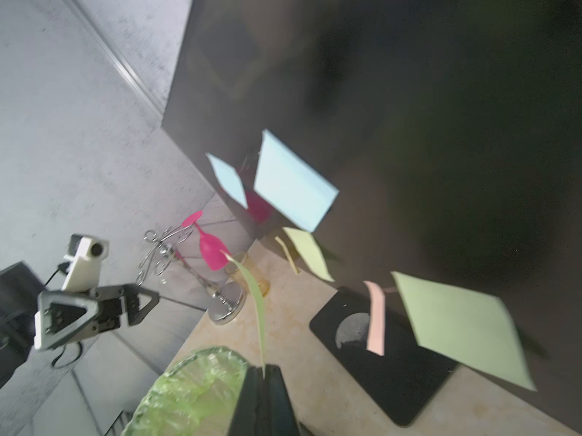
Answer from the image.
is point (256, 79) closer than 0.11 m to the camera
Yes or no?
no
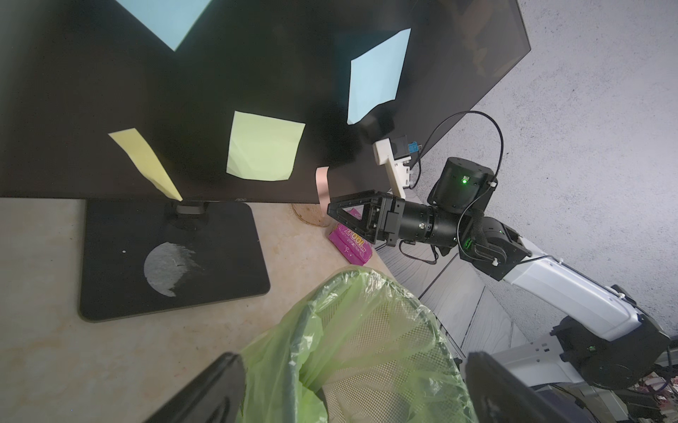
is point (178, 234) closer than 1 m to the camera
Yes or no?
yes
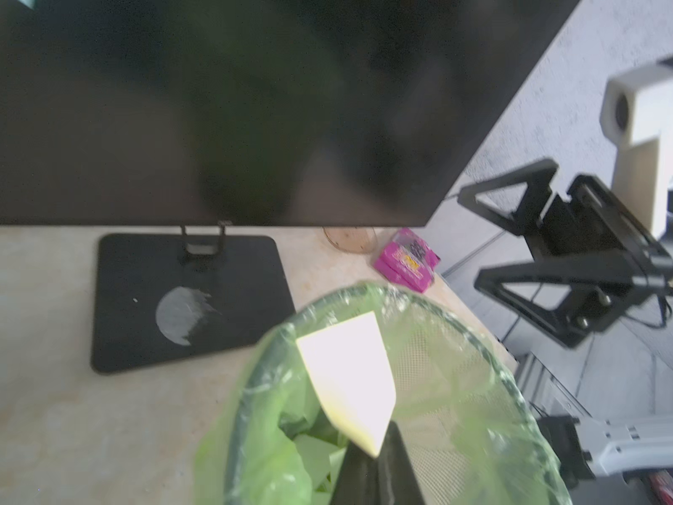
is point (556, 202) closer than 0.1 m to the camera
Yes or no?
no
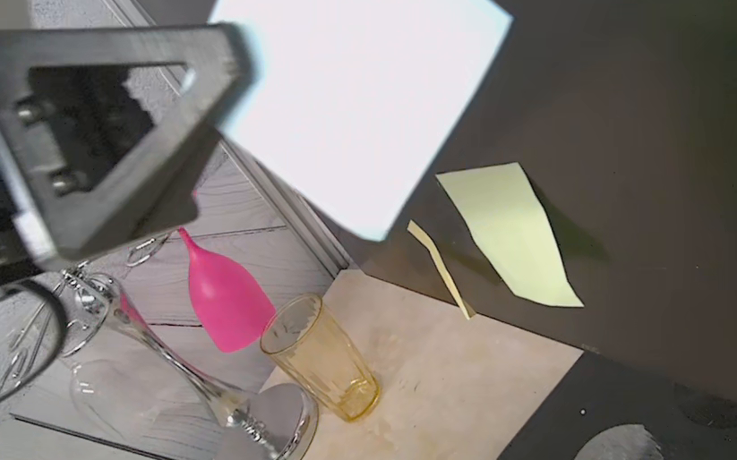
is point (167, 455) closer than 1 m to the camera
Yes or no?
yes
